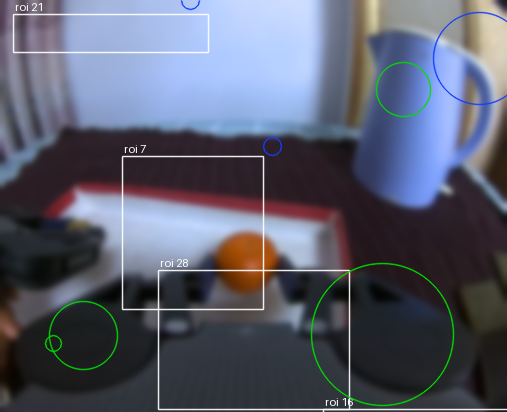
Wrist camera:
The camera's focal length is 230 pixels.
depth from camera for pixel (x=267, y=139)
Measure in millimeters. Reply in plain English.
That's 417mm.
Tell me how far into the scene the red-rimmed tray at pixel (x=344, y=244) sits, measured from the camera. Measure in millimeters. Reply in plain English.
The camera is 172mm from the red-rimmed tray at pixel (x=344, y=244).
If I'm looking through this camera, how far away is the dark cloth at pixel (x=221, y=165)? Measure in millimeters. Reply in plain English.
I'd say 345mm.
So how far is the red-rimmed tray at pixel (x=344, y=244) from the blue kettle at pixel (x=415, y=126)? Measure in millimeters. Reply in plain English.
It's about 182mm.
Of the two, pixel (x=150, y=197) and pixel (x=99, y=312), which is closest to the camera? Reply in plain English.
Pixel (x=99, y=312) is the nearer one.
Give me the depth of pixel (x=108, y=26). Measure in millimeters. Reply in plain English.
About 608mm.
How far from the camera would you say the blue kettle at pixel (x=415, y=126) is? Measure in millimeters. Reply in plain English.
That's 219mm.
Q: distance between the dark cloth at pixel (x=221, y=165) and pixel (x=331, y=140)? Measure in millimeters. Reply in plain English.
Best guess: 217mm.
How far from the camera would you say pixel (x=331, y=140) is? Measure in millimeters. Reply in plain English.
About 413mm from the camera.
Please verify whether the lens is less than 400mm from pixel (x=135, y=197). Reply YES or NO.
YES
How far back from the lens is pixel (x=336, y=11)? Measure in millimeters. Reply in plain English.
471mm.
